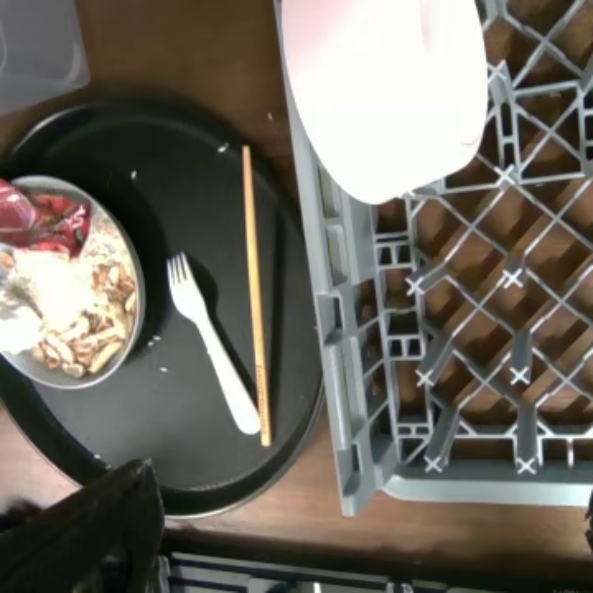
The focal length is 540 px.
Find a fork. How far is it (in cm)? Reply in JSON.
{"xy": [185, 290], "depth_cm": 43.9}
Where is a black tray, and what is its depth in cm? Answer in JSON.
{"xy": [147, 154], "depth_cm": 43.3}
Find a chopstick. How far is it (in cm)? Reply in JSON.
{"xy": [246, 154], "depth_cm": 39.8}
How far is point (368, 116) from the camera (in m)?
0.21
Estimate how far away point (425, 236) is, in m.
0.38
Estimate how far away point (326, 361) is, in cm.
31.0
